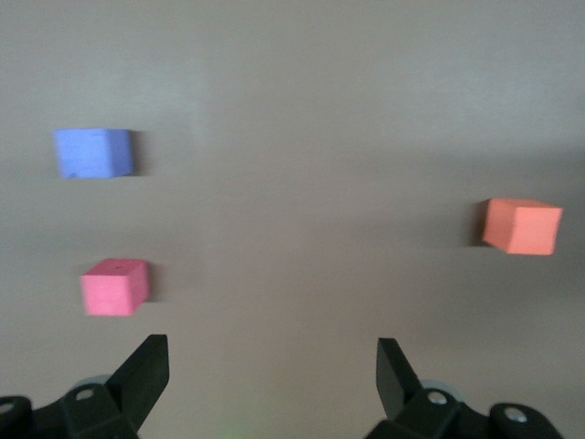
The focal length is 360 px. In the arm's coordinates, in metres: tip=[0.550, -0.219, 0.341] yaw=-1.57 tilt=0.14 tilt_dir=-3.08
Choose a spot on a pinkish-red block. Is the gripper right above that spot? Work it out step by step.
Pinkish-red block: pixel (114, 286)
Where the gripper would land: (285, 212)
Offset right in the image ≈ -0.229 m
Offset up in the image ≈ -0.085 m
Image right, in the arm's axes = (cos(yaw), sin(yaw)) = (cos(-1.57), sin(-1.57)) = (0.001, -1.000)
Image up, in the arm's axes = (-sin(yaw), cos(yaw)) = (1.000, 0.001)
Move = offset right · image right + offset up · image up = -0.229 · (0.001, -1.000) + (-0.085) · (1.000, 0.001) = (-0.085, 0.229) m
New position = tip + move = (0.550, -0.219) + (-0.085, 0.229) = (0.465, 0.010) m
Distance to move = √((-0.085)² + 0.229²) = 0.244 m
Lined up (within 0.02 m)? 0.244 ≥ 0.02, so no
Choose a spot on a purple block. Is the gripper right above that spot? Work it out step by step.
Purple block: pixel (93, 153)
Where the gripper would land: (285, 212)
Offset right in the image ≈ -0.229 m
Offset up in the image ≈ 0.089 m
Image right, in the arm's axes = (cos(yaw), sin(yaw)) = (cos(-1.57), sin(-1.57)) = (0.001, -1.000)
Image up, in the arm's axes = (-sin(yaw), cos(yaw)) = (1.000, 0.001)
Move = offset right · image right + offset up · image up = -0.229 · (0.001, -1.000) + 0.089 · (1.000, 0.001) = (0.089, 0.229) m
New position = tip + move = (0.550, -0.219) + (0.089, 0.229) = (0.639, 0.010) m
Distance to move = √(0.089² + 0.229²) = 0.246 m
Lined up (within 0.02 m)? 0.246 ≥ 0.02, so no
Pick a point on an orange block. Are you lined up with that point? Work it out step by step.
Orange block: pixel (522, 226)
Where the gripper would land: (285, 212)
Offset right in the image ≈ 0.302 m
Offset up in the image ≈ -0.012 m
Image right, in the arm's axes = (cos(yaw), sin(yaw)) = (cos(-1.57), sin(-1.57)) = (0.001, -1.000)
Image up, in the arm's axes = (-sin(yaw), cos(yaw)) = (1.000, 0.001)
Move = offset right · image right + offset up · image up = 0.302 · (0.001, -1.000) + (-0.012) · (1.000, 0.001) = (-0.012, -0.302) m
New position = tip + move = (0.550, -0.219) + (-0.012, -0.302) = (0.538, -0.521) m
Distance to move = √((-0.012)² + (-0.302)²) = 0.302 m
Lined up (within 0.02 m)? 0.302 ≥ 0.02, so no
